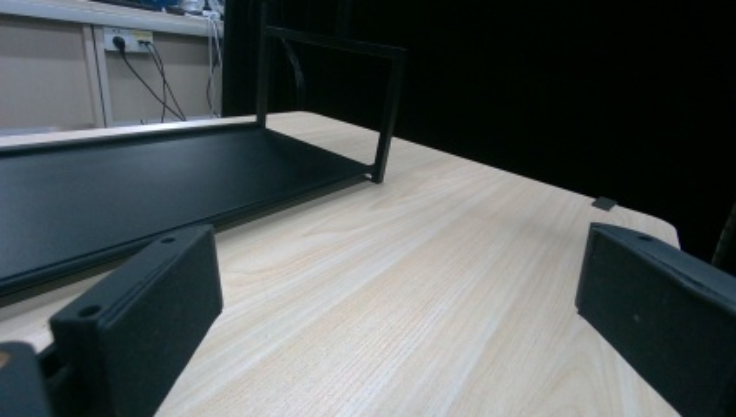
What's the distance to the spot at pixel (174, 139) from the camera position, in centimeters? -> 41.1 centimeters.
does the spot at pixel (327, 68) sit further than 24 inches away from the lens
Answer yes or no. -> Yes.
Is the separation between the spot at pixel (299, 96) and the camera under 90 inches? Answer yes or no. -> Yes.
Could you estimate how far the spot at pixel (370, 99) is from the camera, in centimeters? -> 129.6 centimeters.
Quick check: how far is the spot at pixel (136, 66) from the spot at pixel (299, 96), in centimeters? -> 64.2 centimeters.
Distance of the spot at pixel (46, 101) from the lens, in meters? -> 1.283 meters.
